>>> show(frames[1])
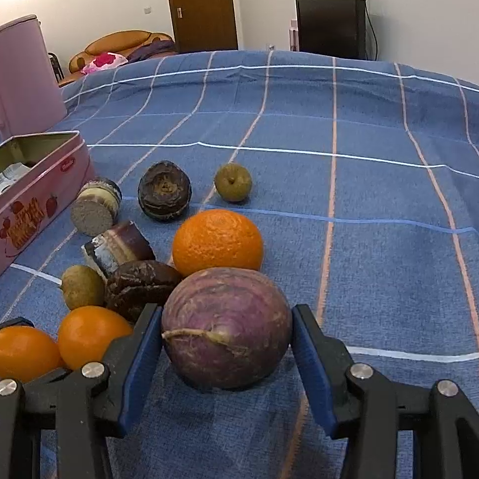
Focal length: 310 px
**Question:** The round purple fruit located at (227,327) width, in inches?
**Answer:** Close to 1.8 in.

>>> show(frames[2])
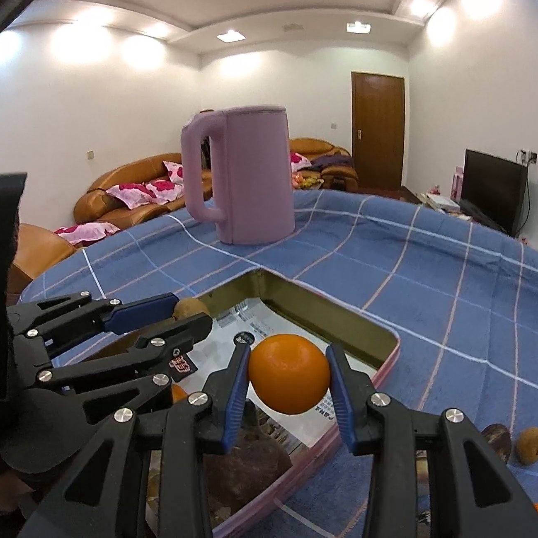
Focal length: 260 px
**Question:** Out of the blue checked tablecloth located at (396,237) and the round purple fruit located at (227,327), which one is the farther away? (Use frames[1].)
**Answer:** The more distant is the blue checked tablecloth.

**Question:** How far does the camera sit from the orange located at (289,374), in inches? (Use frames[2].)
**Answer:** 3.8 in from the camera.

